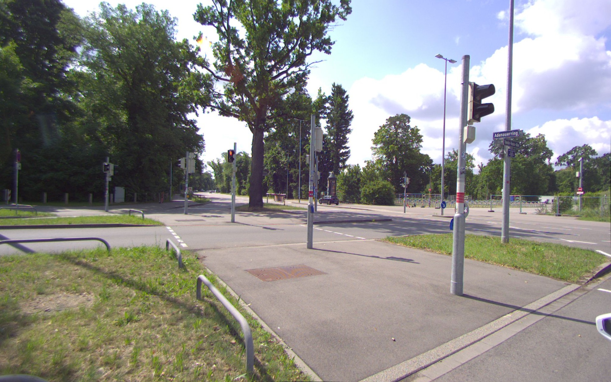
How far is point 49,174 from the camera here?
25.2 metres

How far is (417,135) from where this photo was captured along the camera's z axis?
3054 inches

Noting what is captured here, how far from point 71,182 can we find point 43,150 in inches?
122

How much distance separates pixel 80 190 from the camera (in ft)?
90.1

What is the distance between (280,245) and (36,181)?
26.5 metres

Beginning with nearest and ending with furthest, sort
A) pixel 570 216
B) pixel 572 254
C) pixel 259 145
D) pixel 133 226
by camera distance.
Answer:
pixel 572 254, pixel 133 226, pixel 259 145, pixel 570 216

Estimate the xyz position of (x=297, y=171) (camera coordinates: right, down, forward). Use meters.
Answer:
(-2.55, -5.07, 76.50)

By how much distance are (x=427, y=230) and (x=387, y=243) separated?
4353mm

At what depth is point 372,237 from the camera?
10.2 m

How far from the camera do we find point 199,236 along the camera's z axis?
9.45 m

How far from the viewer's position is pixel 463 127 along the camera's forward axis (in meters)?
4.62

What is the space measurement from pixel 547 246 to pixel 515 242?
2.80 ft

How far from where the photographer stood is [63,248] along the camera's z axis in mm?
6281

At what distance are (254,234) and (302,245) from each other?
7.88 feet

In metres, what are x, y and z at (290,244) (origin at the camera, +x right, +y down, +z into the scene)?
(-0.49, 1.35, 8.56)

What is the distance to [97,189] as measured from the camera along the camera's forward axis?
1105 inches

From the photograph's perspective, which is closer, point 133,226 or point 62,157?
point 133,226

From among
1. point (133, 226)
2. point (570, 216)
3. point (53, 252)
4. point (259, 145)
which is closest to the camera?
point (53, 252)

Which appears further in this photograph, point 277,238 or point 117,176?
point 117,176

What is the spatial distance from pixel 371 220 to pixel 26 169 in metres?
28.5

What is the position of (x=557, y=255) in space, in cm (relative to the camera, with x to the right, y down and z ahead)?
(590, 140, 741)

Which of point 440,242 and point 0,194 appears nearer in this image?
point 440,242

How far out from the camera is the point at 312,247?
813cm
